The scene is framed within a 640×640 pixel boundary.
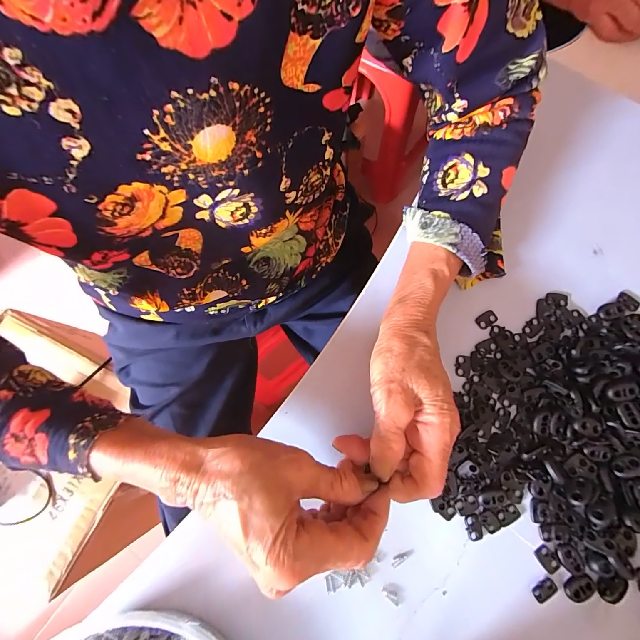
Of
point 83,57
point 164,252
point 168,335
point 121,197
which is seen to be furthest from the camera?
point 168,335

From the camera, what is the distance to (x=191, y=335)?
1.339 ft

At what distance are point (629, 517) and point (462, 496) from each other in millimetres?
117

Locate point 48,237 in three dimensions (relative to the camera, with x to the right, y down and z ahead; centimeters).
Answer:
(-18.6, -5.6, 22.1)

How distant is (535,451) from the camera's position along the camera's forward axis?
251mm

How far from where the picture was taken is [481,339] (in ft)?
0.92

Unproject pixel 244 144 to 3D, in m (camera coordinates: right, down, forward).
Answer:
(-0.050, -0.116, 0.213)

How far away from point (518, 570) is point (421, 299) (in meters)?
0.22

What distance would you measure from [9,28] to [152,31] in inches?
2.10

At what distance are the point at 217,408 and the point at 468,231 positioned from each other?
37.0 cm

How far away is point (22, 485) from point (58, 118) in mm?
579

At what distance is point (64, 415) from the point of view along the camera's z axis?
203mm

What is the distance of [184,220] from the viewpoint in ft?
0.88

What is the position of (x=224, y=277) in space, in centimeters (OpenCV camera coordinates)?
(-10.1, -4.5, 33.9)

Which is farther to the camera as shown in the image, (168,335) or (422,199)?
(168,335)

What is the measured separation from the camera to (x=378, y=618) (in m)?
0.24

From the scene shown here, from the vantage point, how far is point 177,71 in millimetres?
163

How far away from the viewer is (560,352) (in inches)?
10.44

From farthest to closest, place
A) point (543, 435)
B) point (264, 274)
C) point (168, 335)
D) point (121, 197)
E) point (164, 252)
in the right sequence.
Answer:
point (168, 335), point (264, 274), point (164, 252), point (543, 435), point (121, 197)

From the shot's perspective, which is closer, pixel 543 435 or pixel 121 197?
pixel 121 197

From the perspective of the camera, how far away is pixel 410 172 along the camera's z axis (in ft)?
3.29

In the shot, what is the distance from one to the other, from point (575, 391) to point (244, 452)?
25.3 centimetres

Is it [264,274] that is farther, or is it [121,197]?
[264,274]
